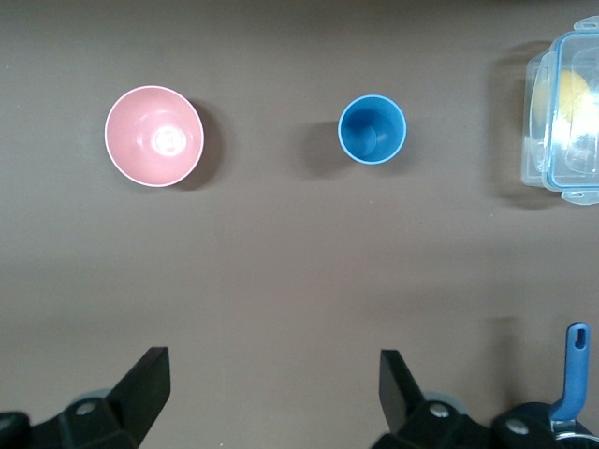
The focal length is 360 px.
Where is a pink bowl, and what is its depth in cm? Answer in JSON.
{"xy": [154, 131], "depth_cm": 52.9}
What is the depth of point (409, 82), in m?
0.54
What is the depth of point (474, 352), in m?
0.59
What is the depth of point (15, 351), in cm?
58.6
